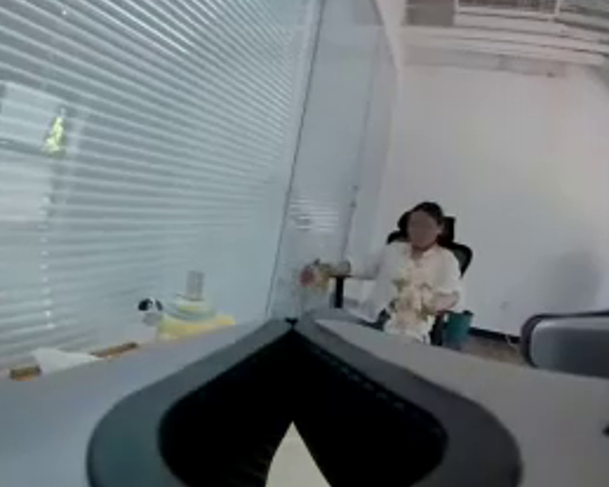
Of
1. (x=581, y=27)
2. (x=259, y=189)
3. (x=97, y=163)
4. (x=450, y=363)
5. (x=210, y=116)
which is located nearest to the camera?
(x=450, y=363)

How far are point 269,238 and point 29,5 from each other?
980 mm

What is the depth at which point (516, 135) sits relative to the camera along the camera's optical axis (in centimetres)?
303.0

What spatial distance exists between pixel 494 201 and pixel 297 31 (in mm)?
2755

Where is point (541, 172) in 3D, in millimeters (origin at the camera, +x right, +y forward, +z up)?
(2243, 2966, 560)

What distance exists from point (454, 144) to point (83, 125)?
3357 mm

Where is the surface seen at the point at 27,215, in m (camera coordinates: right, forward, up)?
(-0.402, 0.439, 0.021)

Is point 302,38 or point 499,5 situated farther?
point 499,5

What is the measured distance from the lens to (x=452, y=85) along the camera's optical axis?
10.487 feet

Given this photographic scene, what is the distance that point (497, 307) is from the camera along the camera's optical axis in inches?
123.10

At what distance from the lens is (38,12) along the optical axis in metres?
0.345

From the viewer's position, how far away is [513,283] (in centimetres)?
307.6

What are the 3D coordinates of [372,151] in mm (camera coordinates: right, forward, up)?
(521, 2582, 677)

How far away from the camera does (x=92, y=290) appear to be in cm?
59.5

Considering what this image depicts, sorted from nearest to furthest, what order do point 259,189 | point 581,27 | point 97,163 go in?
point 97,163 < point 259,189 < point 581,27

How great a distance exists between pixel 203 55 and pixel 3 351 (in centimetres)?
68.2

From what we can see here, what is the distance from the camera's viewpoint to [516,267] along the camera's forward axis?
306.7 centimetres

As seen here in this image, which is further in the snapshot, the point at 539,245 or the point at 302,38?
the point at 539,245

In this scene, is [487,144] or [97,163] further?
[487,144]

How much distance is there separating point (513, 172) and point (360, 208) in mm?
1691

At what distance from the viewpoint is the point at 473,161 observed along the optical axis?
3.157 metres

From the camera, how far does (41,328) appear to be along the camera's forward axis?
509mm

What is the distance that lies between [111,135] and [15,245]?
0.785 ft
